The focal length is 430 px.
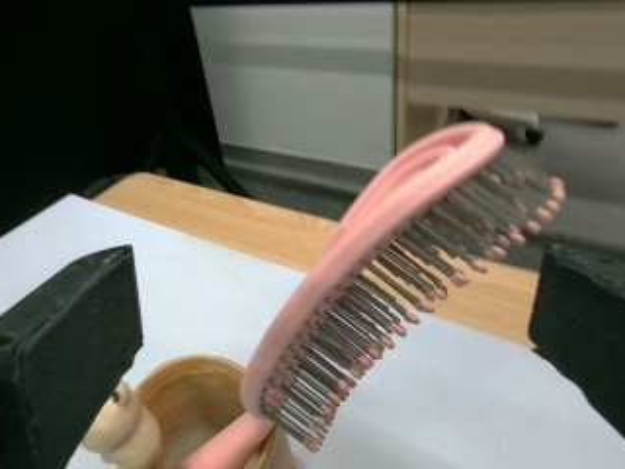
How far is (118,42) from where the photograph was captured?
1342 millimetres

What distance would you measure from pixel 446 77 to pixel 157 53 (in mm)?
874

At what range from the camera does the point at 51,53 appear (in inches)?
46.77

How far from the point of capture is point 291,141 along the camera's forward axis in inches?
62.51

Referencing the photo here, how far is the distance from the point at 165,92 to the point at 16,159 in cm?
47.9

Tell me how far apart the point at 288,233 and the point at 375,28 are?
3.339 feet

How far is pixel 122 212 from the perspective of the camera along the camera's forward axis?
0.465m

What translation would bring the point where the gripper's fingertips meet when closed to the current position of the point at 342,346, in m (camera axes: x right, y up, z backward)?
(0.004, -0.025, -0.008)

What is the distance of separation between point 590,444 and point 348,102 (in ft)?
4.208

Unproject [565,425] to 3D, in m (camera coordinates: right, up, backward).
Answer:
(0.143, -0.108, -0.244)

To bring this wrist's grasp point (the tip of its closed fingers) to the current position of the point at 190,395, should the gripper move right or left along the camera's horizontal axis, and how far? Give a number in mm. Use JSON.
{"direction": "left", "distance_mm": 69}

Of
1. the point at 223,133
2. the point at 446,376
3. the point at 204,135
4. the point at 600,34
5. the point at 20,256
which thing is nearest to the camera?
the point at 446,376

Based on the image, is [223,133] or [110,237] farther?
[223,133]

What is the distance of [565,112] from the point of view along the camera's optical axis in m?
1.173

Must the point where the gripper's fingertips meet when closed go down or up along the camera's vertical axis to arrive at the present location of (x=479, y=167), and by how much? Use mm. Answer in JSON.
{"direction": "up", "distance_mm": 22}

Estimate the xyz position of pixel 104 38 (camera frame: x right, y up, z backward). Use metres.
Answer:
(-0.655, 0.618, -1.305)

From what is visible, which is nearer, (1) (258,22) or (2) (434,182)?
(2) (434,182)

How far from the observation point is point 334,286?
110mm

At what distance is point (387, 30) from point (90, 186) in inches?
43.91

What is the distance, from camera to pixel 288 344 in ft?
0.386

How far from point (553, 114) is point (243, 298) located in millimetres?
1175

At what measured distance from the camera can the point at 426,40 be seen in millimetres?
1211

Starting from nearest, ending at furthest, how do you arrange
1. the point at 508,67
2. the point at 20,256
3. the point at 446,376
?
the point at 446,376 → the point at 20,256 → the point at 508,67

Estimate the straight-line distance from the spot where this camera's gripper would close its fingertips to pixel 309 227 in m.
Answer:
0.326

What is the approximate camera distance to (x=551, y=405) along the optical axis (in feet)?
0.831

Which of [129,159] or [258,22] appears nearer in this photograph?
[258,22]

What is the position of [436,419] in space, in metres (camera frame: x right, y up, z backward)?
(0.073, -0.110, -0.253)
